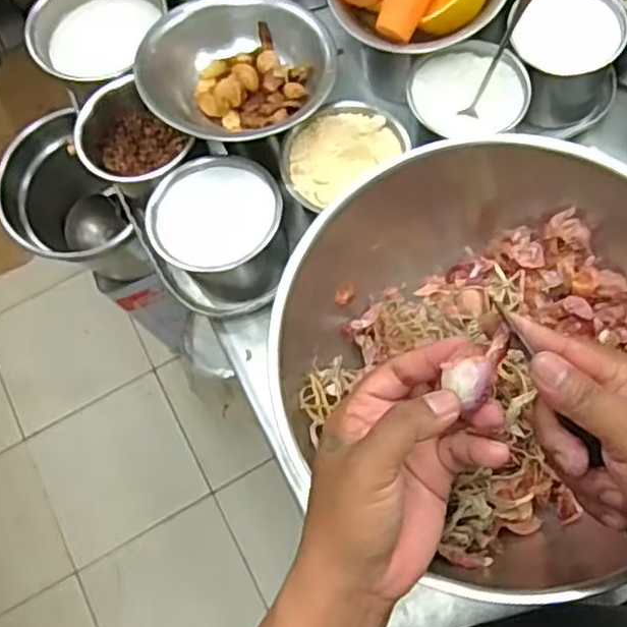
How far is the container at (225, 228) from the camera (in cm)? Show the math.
Edges: (225, 156), (225, 301)
True size ≈ 11.8 cm
Apparent size = 301 − 156 = 145 px
Focal length ≈ 660 px
Depth = focal length × true size ÷ apparent size = 660 × 11.8 ÷ 145 = 53.7 cm
